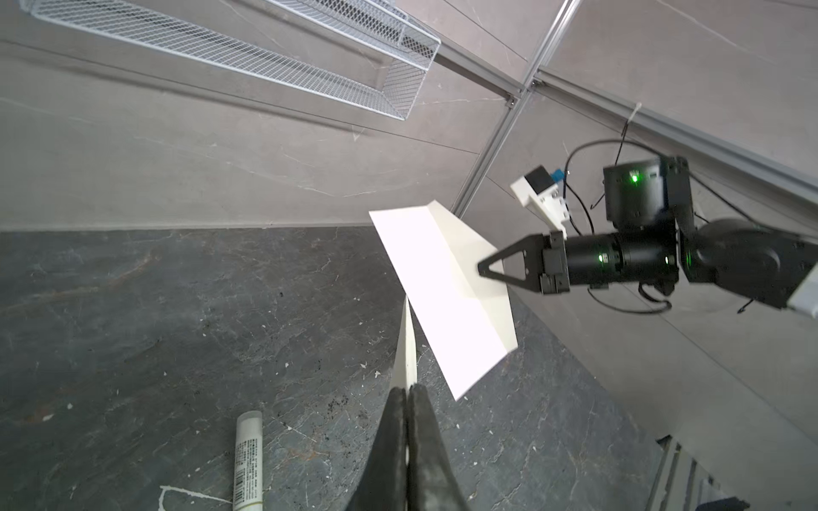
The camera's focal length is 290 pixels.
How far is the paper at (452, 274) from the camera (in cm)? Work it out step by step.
True size ≈ 21.6 cm
Endpoints: (421, 206), (493, 365)
Size in the image = √((493 − 421)² + (365 − 206)²) = 175 px
Depth = focal length × true size / size in the image = 290 × 21.6 / 175 = 35.8 cm
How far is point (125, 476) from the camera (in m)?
0.265
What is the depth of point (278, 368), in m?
0.391
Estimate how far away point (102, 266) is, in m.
0.398
